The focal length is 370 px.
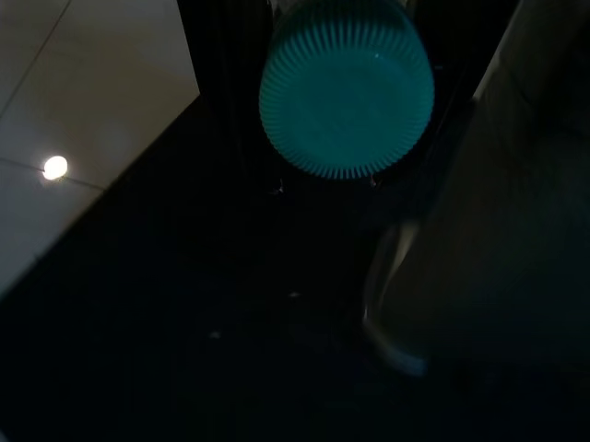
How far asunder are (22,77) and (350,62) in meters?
1.043

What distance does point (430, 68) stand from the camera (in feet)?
0.229

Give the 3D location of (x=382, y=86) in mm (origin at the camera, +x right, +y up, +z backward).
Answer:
(15, 25, -65)

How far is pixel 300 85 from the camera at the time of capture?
0.066m

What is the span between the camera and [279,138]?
7.3cm

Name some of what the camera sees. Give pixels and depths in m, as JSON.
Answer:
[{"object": "teal ribbed cap", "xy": [347, 87], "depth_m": 0.065}]

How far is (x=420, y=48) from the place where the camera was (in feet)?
0.214

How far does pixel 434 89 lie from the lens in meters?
0.073

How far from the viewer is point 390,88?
0.213 ft

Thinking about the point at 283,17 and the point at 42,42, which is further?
the point at 42,42

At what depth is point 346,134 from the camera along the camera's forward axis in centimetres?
7.1

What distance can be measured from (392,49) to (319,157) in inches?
0.93

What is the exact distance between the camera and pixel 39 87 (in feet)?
2.697

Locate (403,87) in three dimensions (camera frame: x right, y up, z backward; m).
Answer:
(0.019, 0.025, -0.065)

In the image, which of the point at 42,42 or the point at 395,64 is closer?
the point at 395,64
